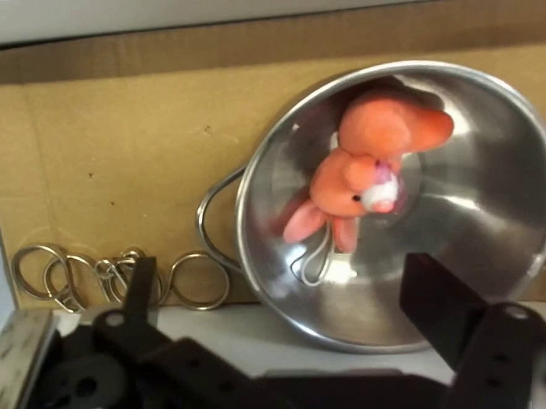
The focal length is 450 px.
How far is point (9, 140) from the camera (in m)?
0.241
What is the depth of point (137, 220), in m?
0.247
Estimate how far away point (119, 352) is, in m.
0.104
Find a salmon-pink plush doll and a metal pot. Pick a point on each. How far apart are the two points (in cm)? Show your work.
Salmon-pink plush doll: at (390, 127), depth ≈ 17.8 cm
Metal pot: at (477, 218), depth ≈ 20.5 cm
Difference across the image ≈ 6.2 cm
Depth difference = 20.5 - 17.8 = 2.7 cm
Straight-line distance = sqrt(difference across the image^2 + depth difference^2) = sqrt(6.2^2 + 2.7^2) = 6.8 cm
